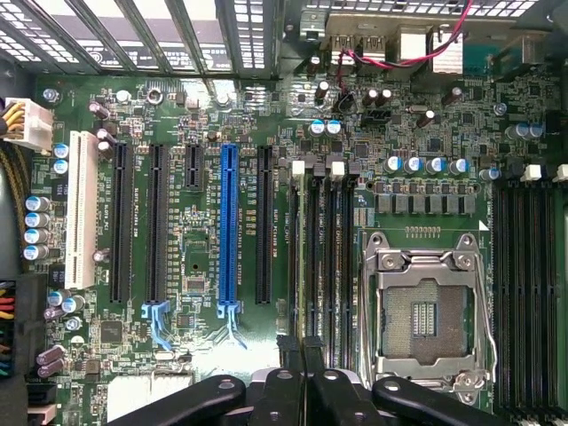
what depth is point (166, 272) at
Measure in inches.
8.0 in

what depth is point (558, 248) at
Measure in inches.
8.5 in

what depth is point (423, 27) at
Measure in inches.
7.3 in

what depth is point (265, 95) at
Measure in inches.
8.3 in

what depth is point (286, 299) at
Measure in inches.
8.1 in

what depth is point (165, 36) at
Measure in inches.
6.6 in

